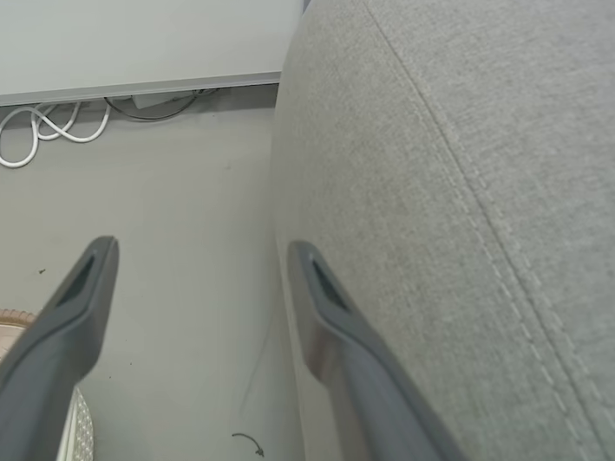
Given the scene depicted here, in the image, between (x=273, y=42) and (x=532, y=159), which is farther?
(x=273, y=42)

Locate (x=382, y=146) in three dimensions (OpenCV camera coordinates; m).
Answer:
(0.033, -0.039, 0.208)

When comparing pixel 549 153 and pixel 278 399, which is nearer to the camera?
pixel 549 153

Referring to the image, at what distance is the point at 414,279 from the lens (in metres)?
0.170

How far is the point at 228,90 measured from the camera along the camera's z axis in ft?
2.551

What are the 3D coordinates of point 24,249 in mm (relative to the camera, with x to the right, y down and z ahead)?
(-375, 25, 501)

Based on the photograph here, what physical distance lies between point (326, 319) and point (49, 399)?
0.050m

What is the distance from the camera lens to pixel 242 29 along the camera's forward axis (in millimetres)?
614

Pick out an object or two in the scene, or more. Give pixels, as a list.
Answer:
- coiled white cable (43, 134)

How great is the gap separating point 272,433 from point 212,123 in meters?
0.502

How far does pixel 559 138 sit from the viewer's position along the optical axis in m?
0.169

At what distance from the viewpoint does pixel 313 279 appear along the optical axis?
9.2 cm

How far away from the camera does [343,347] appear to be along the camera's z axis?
0.077 metres

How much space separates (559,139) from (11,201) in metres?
0.642

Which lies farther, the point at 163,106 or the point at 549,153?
the point at 163,106

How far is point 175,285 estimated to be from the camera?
0.501 metres

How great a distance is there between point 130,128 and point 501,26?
611 millimetres

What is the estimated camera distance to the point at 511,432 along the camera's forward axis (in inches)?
5.10
